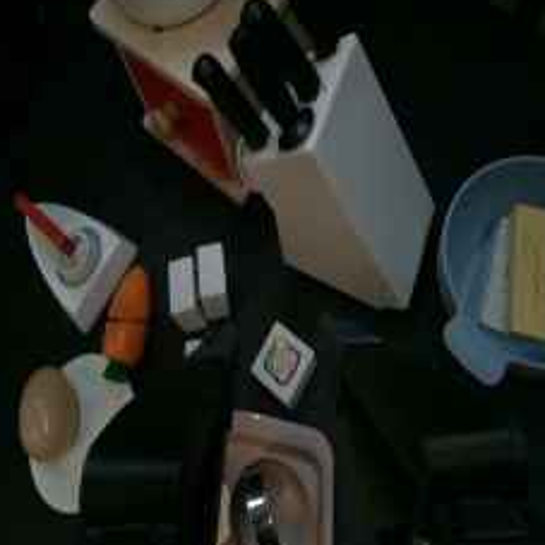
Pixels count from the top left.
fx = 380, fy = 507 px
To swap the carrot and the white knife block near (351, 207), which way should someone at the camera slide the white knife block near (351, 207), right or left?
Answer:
Left
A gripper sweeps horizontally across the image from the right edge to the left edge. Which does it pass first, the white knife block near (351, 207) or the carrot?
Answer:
The white knife block
